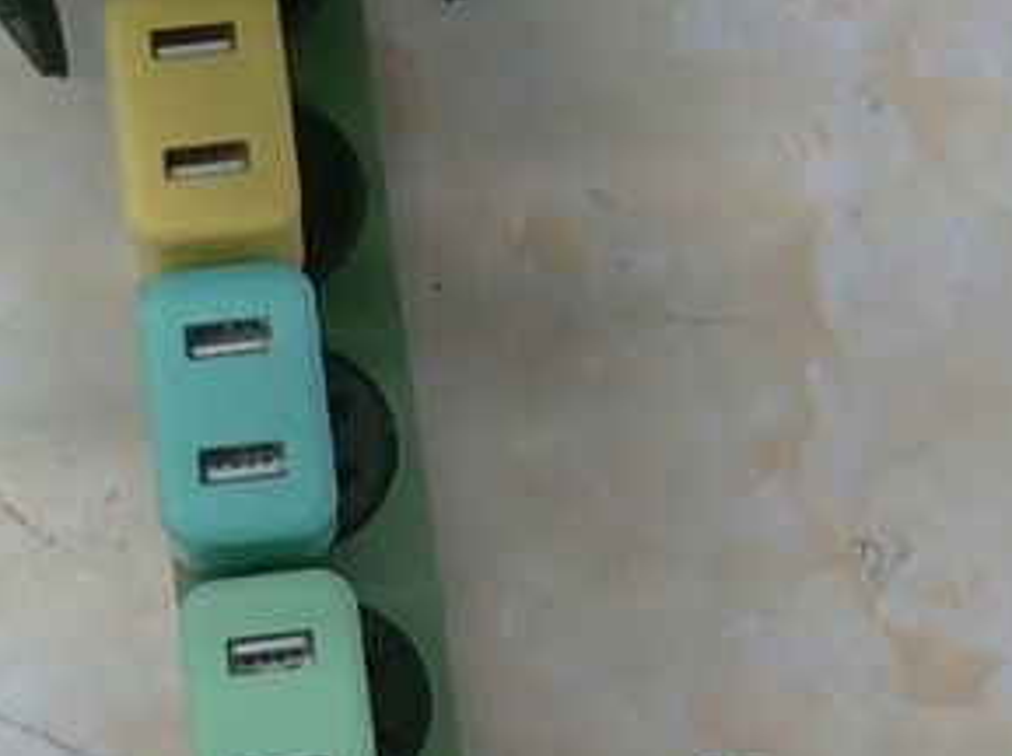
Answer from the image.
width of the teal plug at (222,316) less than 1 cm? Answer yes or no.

No.

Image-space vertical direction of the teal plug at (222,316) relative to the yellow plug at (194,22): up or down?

down

